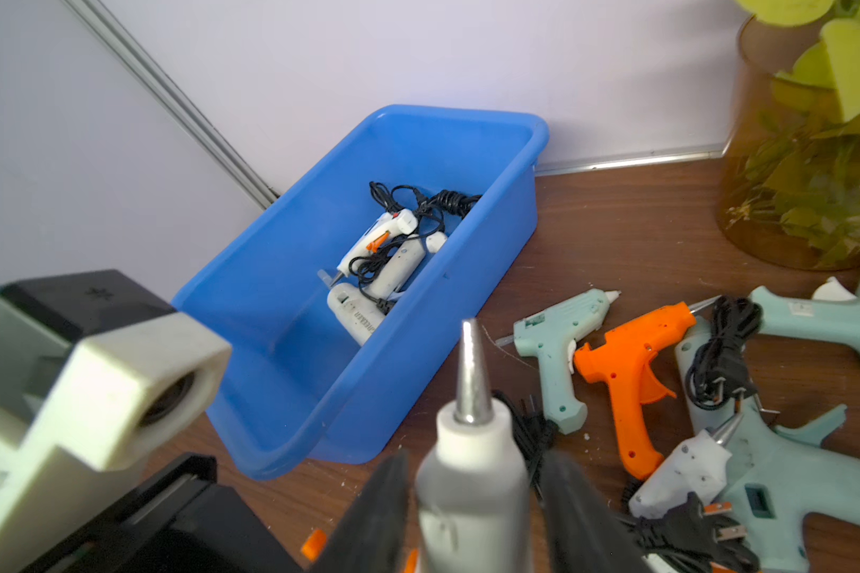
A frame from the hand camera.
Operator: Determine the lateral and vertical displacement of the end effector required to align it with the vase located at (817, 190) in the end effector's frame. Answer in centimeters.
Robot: Right: 26.1 cm and up: 2.0 cm.
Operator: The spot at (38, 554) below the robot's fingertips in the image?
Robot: Yes.
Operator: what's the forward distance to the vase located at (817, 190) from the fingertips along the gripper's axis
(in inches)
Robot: Roughly 8.1 in.
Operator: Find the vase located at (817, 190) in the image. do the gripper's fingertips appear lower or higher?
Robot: Lower.
